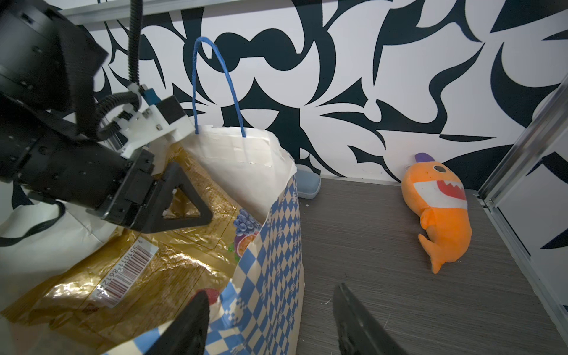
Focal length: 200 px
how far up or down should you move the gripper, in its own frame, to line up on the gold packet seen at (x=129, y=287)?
down: 13.4 centimeters
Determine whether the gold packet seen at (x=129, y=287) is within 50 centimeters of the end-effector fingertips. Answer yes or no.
yes
